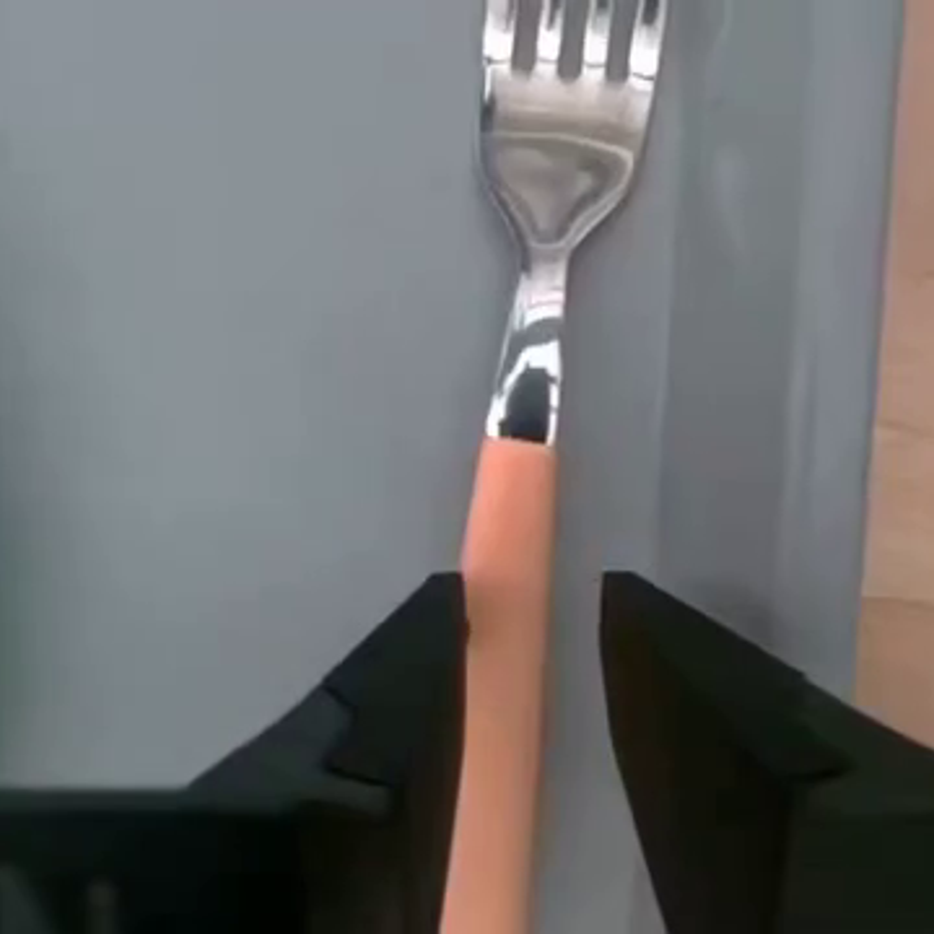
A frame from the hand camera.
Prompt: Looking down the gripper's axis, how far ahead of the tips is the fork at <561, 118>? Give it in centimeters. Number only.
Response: 3

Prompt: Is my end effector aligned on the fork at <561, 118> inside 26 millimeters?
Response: no

